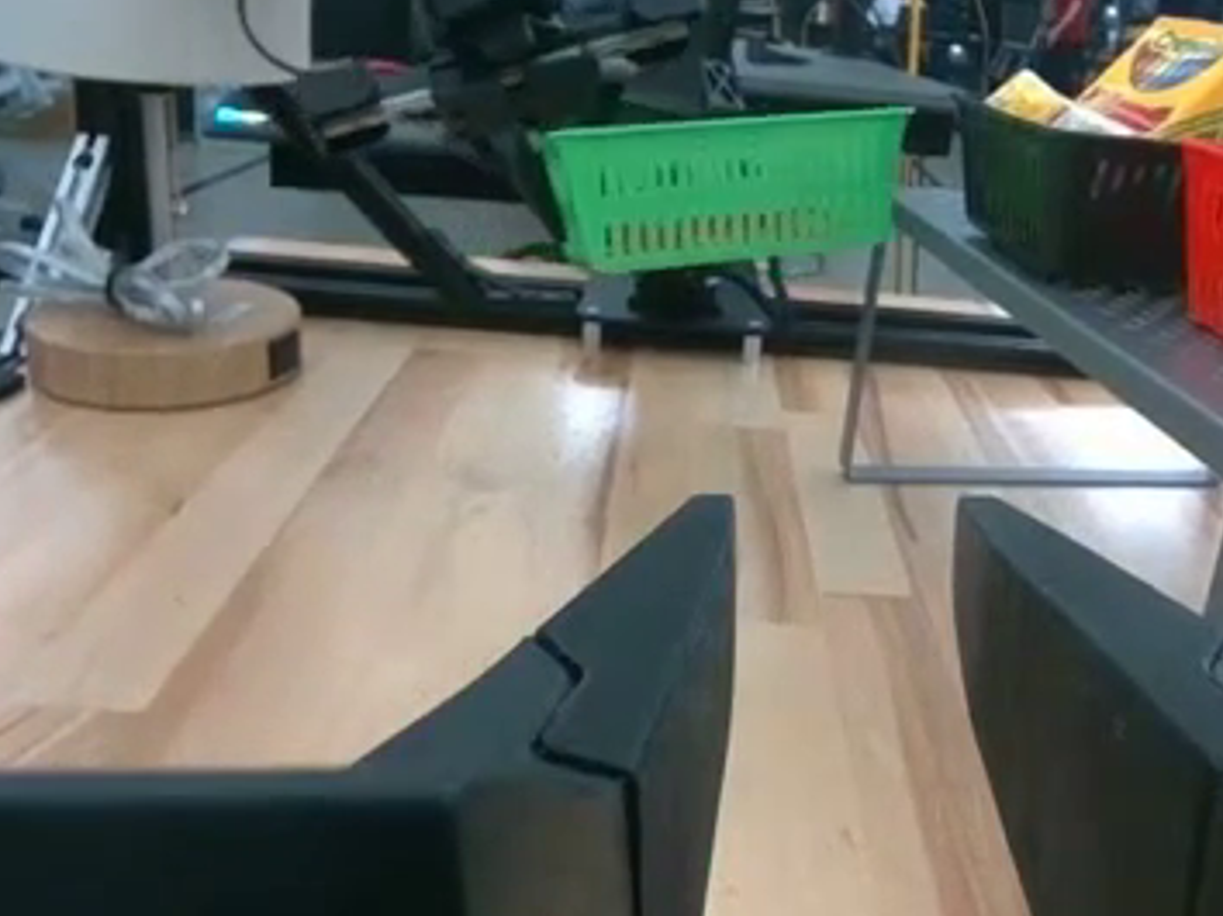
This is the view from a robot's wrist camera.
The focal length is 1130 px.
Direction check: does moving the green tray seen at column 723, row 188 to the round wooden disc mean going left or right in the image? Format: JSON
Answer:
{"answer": "left"}
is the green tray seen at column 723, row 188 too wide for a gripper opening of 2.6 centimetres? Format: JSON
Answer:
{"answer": true}
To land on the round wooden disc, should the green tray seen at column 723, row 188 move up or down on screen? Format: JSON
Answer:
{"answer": "down"}
